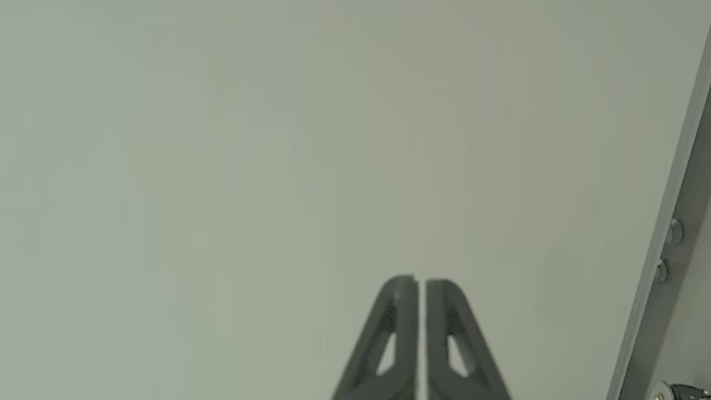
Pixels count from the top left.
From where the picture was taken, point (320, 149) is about 733 mm away.
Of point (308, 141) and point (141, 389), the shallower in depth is point (308, 141).
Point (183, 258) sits 776 mm from the camera.
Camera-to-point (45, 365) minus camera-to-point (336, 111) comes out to 118 mm.
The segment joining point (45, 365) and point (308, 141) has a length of 474 mm.
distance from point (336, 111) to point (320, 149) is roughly 48 mm
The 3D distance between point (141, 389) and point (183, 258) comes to 232 mm.
